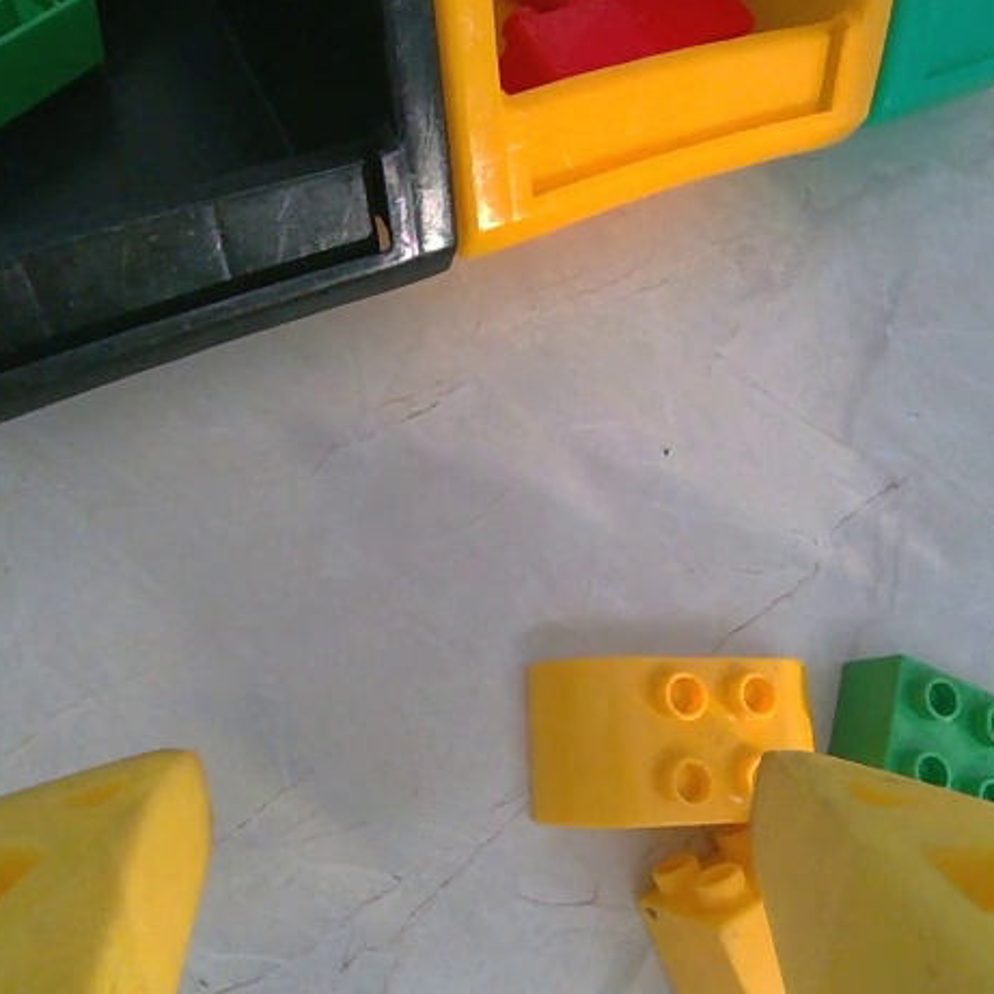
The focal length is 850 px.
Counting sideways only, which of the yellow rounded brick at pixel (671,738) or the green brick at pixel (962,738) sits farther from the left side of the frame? the green brick
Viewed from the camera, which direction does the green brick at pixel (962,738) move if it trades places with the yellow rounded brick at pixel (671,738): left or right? left
